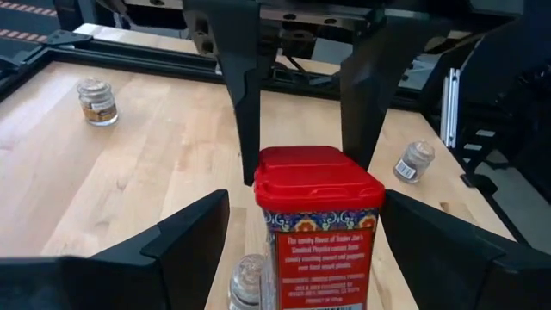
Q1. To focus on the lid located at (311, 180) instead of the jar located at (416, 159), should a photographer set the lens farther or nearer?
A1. nearer

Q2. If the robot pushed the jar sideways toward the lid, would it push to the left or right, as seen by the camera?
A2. left

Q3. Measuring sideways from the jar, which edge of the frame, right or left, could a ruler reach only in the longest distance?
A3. left

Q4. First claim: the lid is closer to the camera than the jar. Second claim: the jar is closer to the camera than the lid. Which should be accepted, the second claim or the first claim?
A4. the first claim

